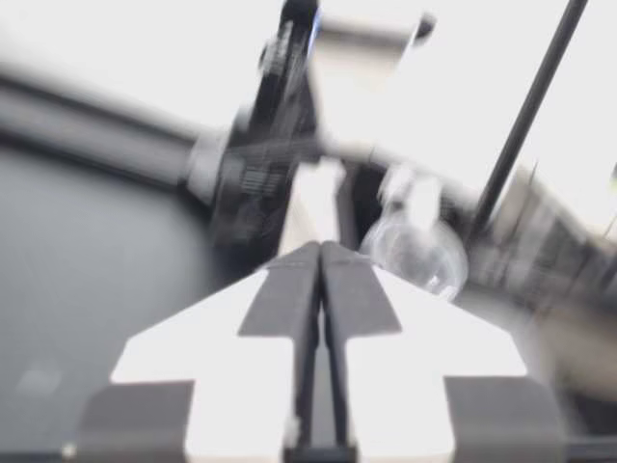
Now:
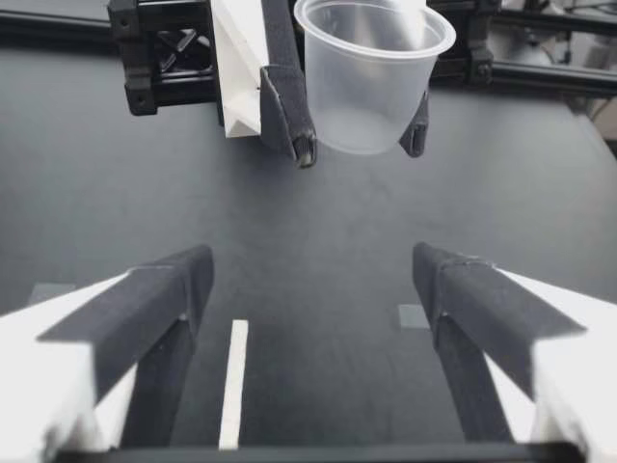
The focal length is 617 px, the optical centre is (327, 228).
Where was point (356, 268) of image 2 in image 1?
[314, 402]
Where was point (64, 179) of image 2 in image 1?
[68, 284]
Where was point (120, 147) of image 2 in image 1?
[122, 267]
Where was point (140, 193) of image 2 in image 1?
[134, 307]
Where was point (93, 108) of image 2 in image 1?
[102, 232]
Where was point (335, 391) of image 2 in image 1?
out of view
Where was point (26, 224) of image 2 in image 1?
[30, 313]
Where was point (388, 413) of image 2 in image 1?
out of view
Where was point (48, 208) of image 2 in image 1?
[51, 304]
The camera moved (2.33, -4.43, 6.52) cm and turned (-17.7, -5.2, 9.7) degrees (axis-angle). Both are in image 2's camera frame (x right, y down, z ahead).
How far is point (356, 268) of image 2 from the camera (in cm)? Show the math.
In image 1: (314, 402)
Lens distortion: small
With the camera's turn undone = (314, 402) rotated by (17.7, 5.2, -9.7) degrees = (382, 203)
Parallax in y = 203 − 268 = -65 px
Pixels from centre = 203 − 228 = -25 px
Depth = (focal length × move down − pixels from centre × move ahead) ÷ parallax = (617 × (-4.43) − (-25) × 6.52) ÷ (-65) = (-2733.31 − (-163)) ÷ (-65) = -2570.31 ÷ (-65) = 39.5 cm
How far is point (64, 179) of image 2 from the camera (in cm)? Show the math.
In image 1: (68, 284)
Lens distortion: small
With the camera's turn undone = (68, 284) rotated by (17.7, 5.2, -9.7) degrees = (126, 131)
Parallax in x = 126 − 64 = 62 px
Pixels from centre = 126 − 327 = -201 px
Depth = (focal length × move right − pixels from centre × move ahead) ÷ parallax = (617 × 2.33 − (-201) × 6.52) ÷ 62 = (1437.61 − (-1310.52)) ÷ 62 = 2748.13 ÷ 62 = 44.3 cm
